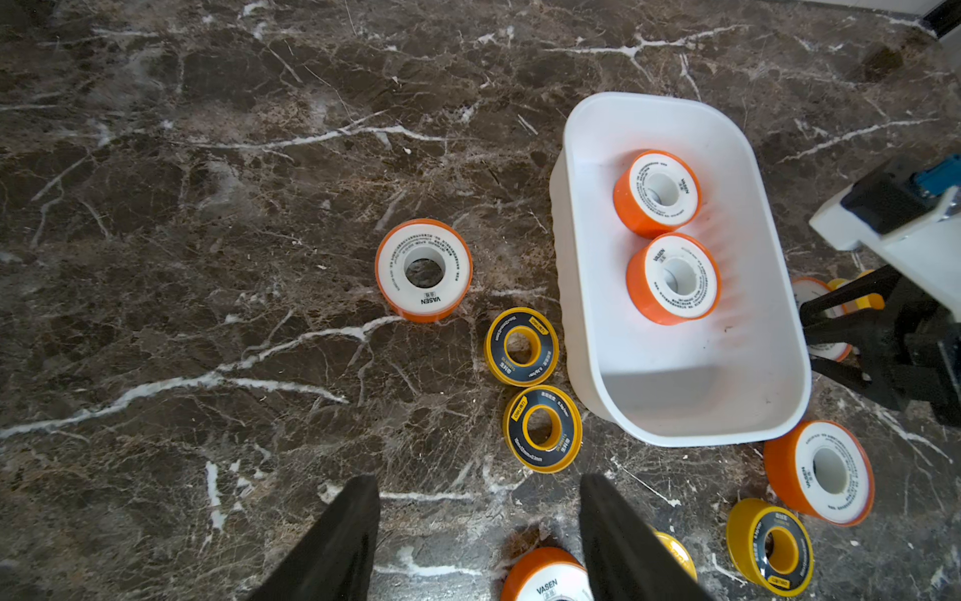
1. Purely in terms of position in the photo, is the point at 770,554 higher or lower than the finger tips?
Lower.
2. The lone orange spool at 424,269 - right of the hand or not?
No.
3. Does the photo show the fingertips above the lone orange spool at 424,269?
No.
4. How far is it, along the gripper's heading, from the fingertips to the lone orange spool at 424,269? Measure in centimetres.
~19.2 cm.
